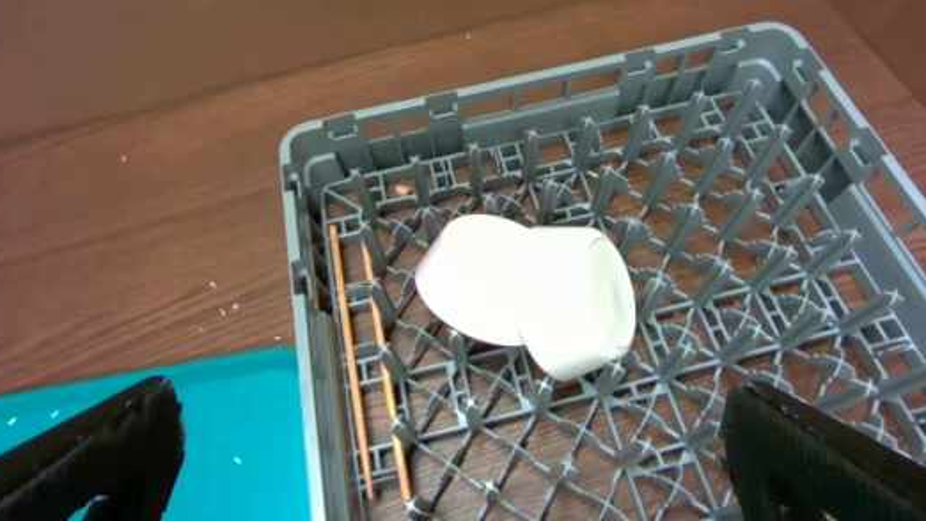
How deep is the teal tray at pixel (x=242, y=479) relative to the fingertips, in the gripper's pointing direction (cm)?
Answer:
25.2 centimetres
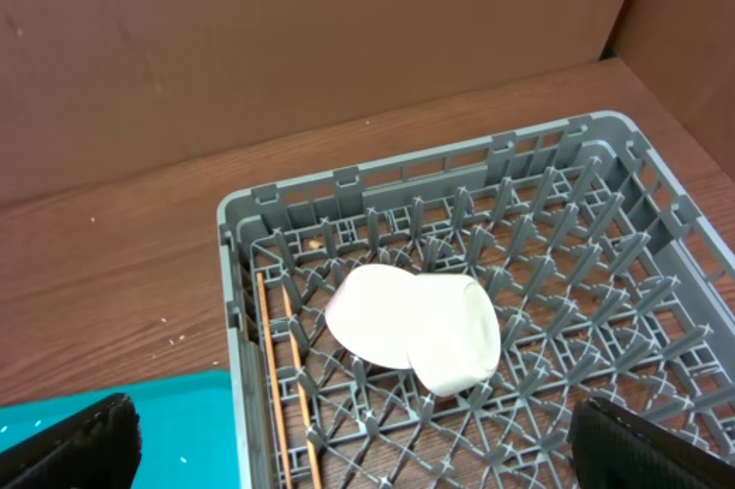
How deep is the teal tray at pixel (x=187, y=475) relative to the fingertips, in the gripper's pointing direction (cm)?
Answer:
25.2 centimetres
